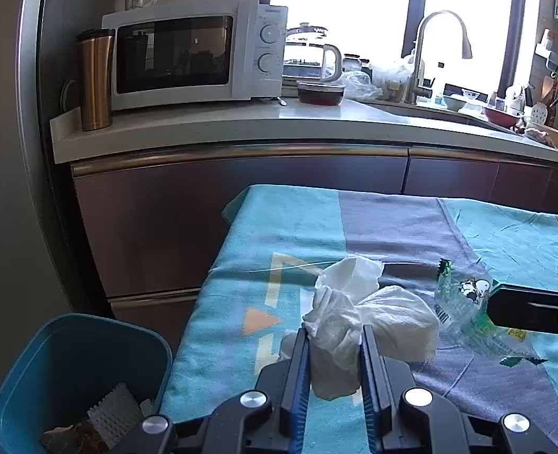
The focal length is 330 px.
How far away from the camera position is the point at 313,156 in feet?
2.115

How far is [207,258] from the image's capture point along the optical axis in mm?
696

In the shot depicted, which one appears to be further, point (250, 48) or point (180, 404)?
point (250, 48)

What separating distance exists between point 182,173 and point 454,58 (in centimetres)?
126.6

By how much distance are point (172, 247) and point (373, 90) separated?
84.8 centimetres

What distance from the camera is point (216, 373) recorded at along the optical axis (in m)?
0.208

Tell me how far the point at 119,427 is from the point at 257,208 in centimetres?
33.0

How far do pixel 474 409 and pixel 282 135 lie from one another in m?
0.551

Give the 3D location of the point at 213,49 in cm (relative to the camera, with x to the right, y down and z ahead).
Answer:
(-16.4, -40.2, 65.7)

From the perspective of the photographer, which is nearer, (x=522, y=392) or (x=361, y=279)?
(x=361, y=279)

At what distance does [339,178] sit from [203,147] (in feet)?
0.950

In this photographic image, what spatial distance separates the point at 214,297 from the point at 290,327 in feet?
0.243

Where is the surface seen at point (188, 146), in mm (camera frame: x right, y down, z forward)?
(-171, -151, 583)

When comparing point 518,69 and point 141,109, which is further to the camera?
point 518,69

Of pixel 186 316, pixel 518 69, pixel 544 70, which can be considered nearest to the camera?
pixel 186 316

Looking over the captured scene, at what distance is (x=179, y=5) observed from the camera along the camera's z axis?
1.928ft

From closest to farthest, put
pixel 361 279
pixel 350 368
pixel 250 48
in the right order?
pixel 350 368 < pixel 361 279 < pixel 250 48

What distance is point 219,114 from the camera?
62.0 cm

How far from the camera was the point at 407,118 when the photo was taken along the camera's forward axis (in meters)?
0.736

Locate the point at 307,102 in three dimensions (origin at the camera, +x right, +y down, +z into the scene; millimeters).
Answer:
(69, -337, 833)

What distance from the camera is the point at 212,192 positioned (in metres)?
0.632

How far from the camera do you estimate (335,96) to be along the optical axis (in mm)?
833

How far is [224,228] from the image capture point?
67.2 cm
